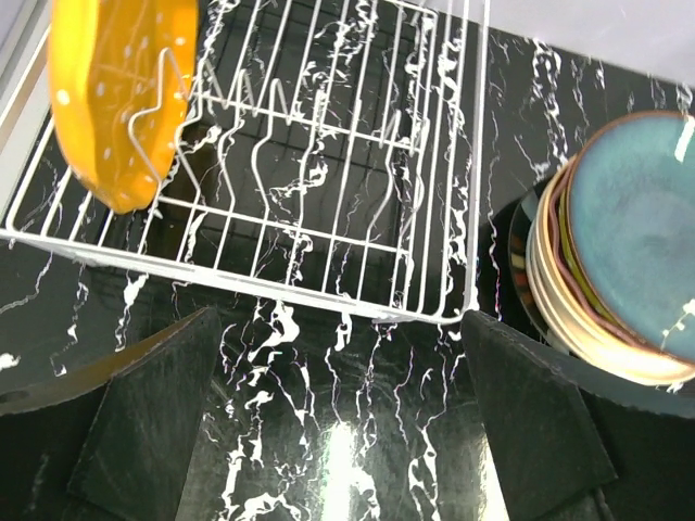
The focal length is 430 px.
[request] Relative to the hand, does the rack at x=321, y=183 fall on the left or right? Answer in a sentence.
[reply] I'd say left.
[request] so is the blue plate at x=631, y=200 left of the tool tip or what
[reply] No
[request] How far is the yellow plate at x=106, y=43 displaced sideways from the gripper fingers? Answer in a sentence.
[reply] I'd say 4.9 inches to the left.
